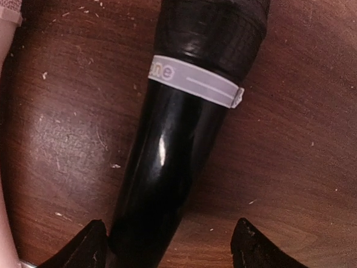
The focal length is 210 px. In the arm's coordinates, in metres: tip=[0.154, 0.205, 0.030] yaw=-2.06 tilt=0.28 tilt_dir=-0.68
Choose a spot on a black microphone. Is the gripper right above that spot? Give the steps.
Black microphone: at (175, 159)
Spot straight below the gripper: (169, 231)
Gap right in the image ≈ 0.003 m
Gap up in the image ≈ 0.042 m
Image right, in the arm's axes = (cos(yaw), sin(yaw)) = (cos(-2.06), sin(-2.06)) = (-0.470, -0.883)
Image up, in the arm's axes = (-sin(yaw), cos(yaw)) = (0.883, -0.470)
Move = gap right × image right + gap up × image up = 0.003 × (-0.470, -0.883) + 0.042 × (0.883, -0.470) = (0.036, -0.022) m
Goal = tip + move = (0.154, 0.205) + (0.036, -0.022) = (0.190, 0.183) m
Length of the move = √(0.036² + (-0.022)²) = 0.042 m
Lined up (within 0.02 m)? 0.042 ≥ 0.02, so no
